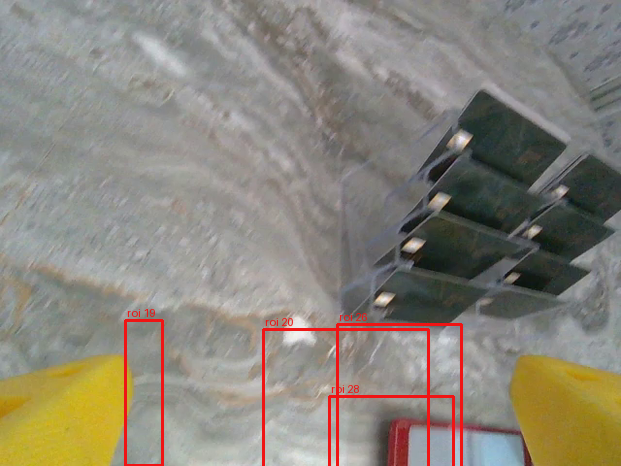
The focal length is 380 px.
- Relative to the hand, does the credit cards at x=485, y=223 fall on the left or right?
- right
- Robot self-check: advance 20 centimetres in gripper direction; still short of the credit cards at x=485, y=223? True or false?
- false
